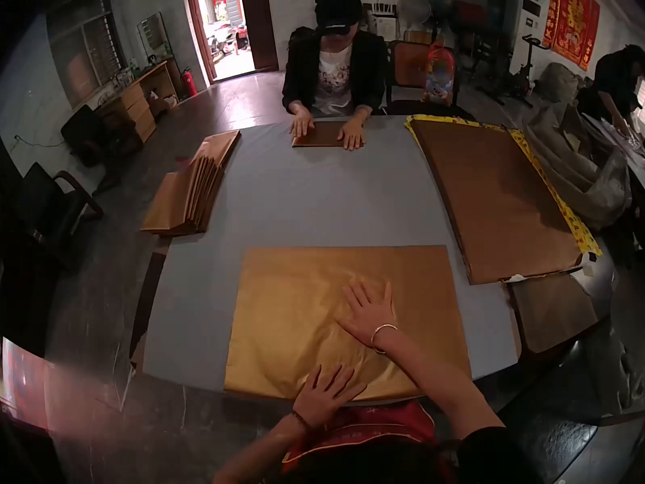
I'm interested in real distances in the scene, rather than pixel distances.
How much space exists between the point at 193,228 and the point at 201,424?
0.901 metres

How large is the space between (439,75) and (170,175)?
129.0cm

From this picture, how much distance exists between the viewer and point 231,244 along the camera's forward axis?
2.022ft

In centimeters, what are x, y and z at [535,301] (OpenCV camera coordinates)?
(54.7, 15.5, 45.0)

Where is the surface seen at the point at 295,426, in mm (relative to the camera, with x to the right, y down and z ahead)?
(-58, 336, 358)

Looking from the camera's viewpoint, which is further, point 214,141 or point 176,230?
point 214,141

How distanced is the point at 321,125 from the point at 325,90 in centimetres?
22.8

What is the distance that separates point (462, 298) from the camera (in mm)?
482

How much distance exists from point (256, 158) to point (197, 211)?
291mm

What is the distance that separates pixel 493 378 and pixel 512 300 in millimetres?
561

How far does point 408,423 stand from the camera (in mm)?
429

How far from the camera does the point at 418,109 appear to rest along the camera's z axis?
3.724ft

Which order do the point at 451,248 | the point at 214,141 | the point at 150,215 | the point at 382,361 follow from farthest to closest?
the point at 214,141
the point at 150,215
the point at 451,248
the point at 382,361

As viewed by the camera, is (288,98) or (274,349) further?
(288,98)

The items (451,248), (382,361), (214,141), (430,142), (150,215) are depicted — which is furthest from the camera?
(214,141)

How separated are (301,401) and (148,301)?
482 mm

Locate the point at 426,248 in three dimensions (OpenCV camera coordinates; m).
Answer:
(0.254, 0.016, 0.570)

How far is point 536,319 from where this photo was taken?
0.429m

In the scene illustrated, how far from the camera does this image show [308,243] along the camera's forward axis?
60.9 centimetres

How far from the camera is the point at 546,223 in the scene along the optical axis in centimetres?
55.5

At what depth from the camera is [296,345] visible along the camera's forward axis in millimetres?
477

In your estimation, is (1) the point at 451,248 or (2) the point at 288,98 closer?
(1) the point at 451,248

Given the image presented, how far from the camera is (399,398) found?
40.1cm
